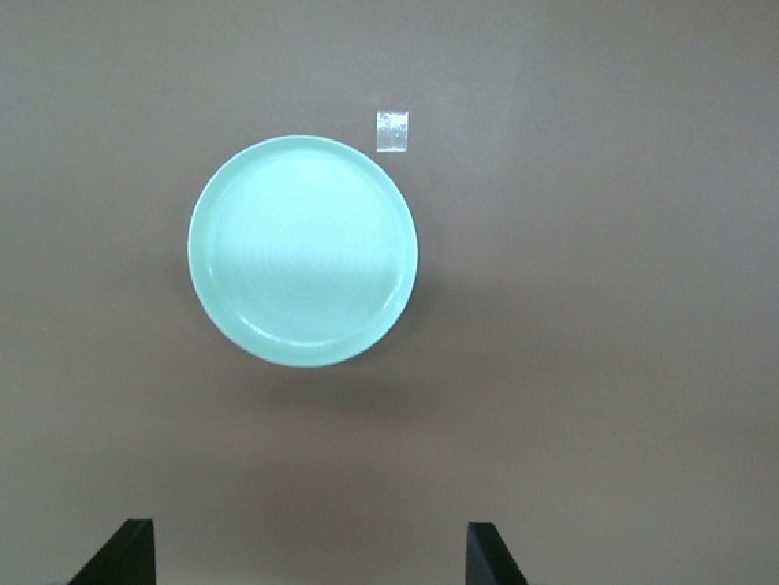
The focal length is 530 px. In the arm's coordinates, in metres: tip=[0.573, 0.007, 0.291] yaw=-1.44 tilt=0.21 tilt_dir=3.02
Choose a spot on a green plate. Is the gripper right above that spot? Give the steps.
Green plate: pixel (304, 239)
Going straight down, the gripper lands at: (351, 306)
Gap right in the image ≈ -0.038 m
Gap up in the image ≈ 0.056 m
Image right, in the arm's axes = (cos(yaw), sin(yaw)) = (cos(-1.44), sin(-1.44)) = (0.130, -0.991)
Image up, in the arm's axes = (-sin(yaw), cos(yaw)) = (0.991, 0.130)
Move = gap right × image right + gap up × image up = -0.038 × (0.130, -0.991) + 0.056 × (0.991, 0.130) = (0.051, 0.045) m
Target = tip + move = (0.573, 0.007) + (0.051, 0.045) = (0.624, 0.052) m
Length of the move = √(0.051² + 0.045²) = 0.068 m
Lined up (within 0.02 m)? 0.068 ≥ 0.02, so no
